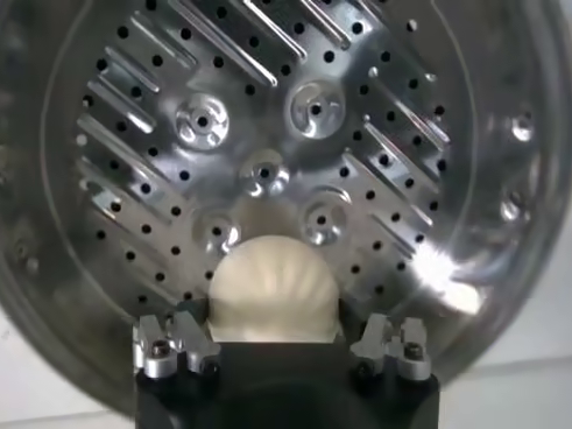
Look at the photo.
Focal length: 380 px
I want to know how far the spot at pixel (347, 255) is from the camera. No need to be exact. Around 27 centimetres.
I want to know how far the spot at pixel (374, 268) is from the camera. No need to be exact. Around 28 centimetres.
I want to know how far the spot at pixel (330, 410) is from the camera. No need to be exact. Around 13 centimetres.
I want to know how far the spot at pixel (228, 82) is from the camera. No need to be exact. Around 23 centimetres.
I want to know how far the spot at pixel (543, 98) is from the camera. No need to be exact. Around 19 centimetres.
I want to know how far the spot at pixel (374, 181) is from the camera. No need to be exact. Around 26 centimetres.
